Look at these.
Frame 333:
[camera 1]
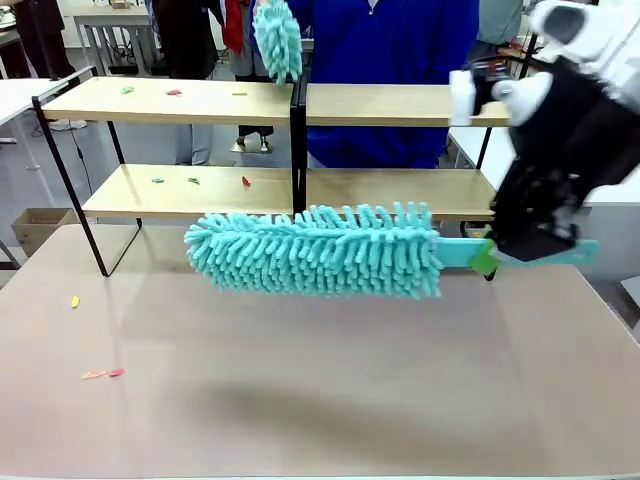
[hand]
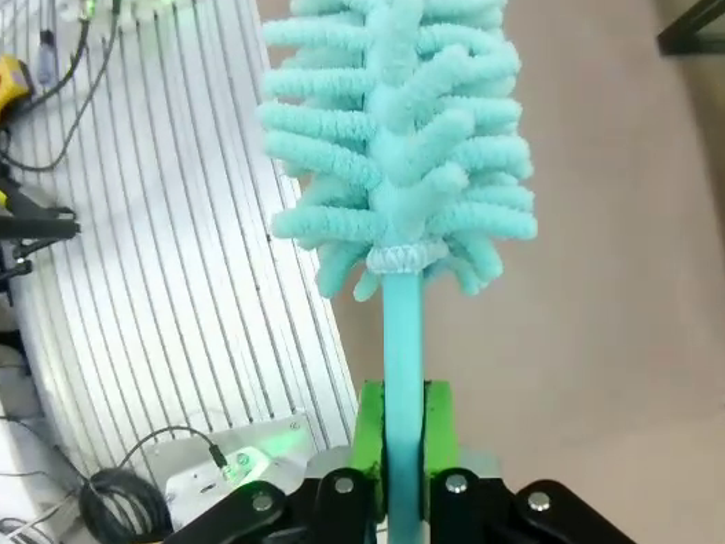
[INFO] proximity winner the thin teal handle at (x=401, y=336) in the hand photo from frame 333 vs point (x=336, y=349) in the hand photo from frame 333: thin teal handle at (x=401, y=336) in the hand photo from frame 333
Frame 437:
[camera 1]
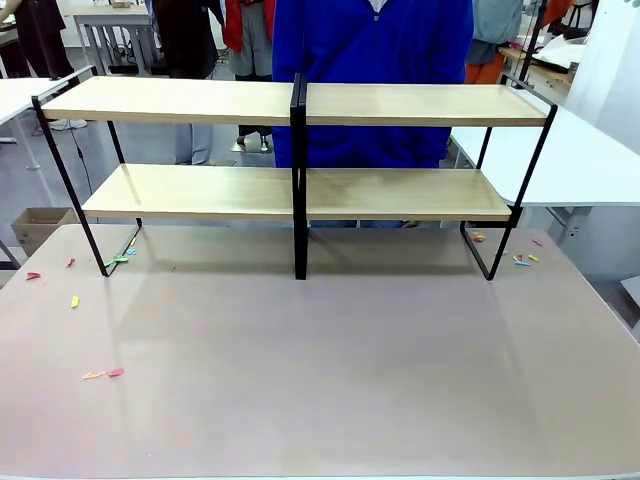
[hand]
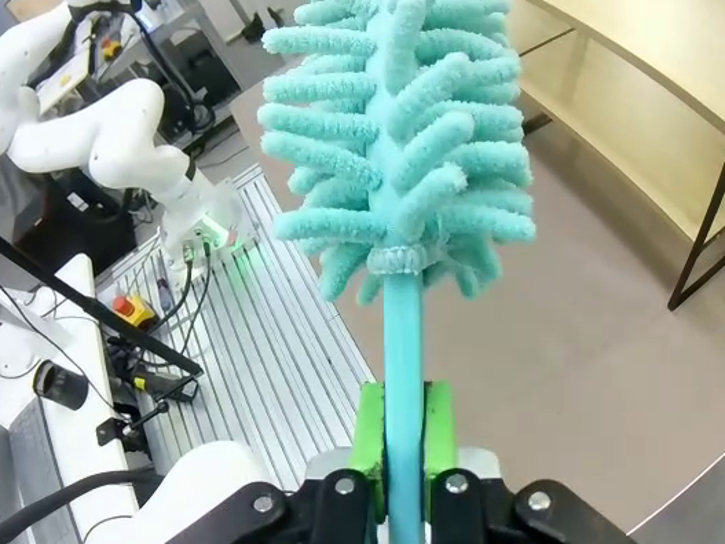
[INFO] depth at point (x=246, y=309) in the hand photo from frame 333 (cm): 62
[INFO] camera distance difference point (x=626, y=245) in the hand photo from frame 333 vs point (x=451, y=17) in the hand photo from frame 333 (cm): 33
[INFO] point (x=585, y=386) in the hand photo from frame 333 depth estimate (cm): 45
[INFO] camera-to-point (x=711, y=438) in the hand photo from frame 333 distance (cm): 44
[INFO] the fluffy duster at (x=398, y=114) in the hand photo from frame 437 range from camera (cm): 11
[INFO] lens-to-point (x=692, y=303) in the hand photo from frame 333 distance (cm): 43
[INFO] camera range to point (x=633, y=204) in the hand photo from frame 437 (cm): 68
